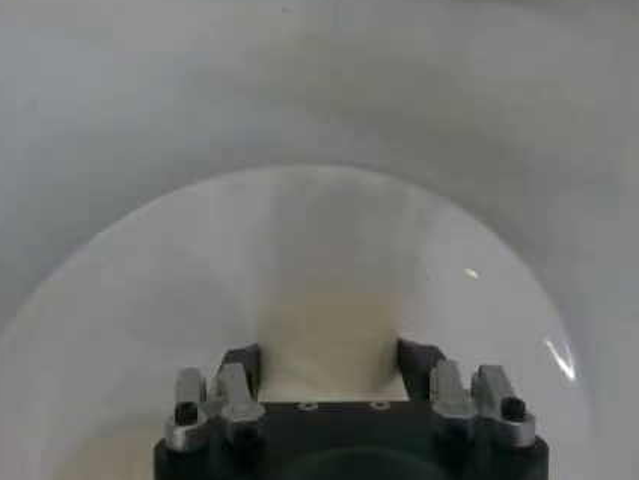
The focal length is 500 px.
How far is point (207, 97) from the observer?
0.236m

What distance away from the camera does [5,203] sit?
0.695 ft

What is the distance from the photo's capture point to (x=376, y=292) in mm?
247

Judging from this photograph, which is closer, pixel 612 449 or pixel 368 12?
pixel 368 12

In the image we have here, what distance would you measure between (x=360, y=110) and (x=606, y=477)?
262 millimetres

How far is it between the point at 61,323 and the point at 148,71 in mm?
119

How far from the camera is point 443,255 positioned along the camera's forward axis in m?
0.249

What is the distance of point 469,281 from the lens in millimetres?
253

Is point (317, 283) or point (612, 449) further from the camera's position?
point (612, 449)

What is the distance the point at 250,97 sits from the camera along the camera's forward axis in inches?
9.51

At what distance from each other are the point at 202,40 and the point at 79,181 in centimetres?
8.8

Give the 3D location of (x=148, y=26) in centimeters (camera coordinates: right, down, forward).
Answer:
(-8.0, -9.9, 22.9)

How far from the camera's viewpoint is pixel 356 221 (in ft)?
0.774

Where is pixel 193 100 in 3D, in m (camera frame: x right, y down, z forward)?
(-0.060, -0.066, 0.234)

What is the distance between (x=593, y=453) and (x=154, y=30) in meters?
0.313

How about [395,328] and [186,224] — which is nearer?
[186,224]

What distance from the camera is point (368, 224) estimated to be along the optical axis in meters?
0.238

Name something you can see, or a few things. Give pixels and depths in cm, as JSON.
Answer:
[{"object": "plate", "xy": [127, 302], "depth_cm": 21.3}]
